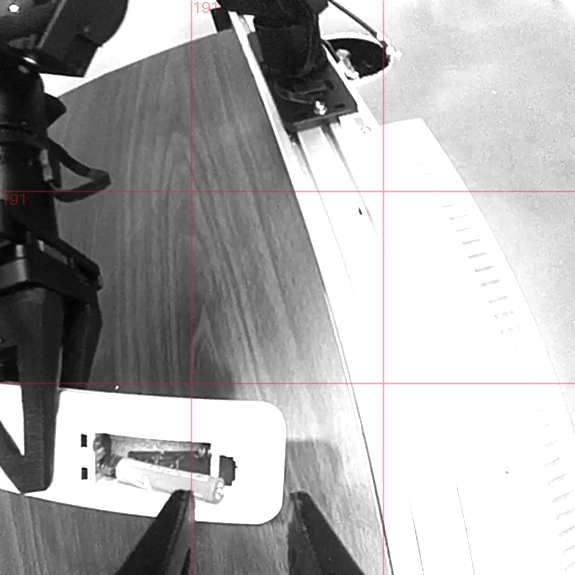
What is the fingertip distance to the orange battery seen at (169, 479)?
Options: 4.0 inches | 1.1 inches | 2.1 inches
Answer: 2.1 inches
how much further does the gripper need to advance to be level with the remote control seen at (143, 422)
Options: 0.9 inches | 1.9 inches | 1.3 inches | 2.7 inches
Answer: 1.9 inches
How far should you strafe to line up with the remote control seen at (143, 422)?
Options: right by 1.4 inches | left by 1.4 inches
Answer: left by 1.4 inches
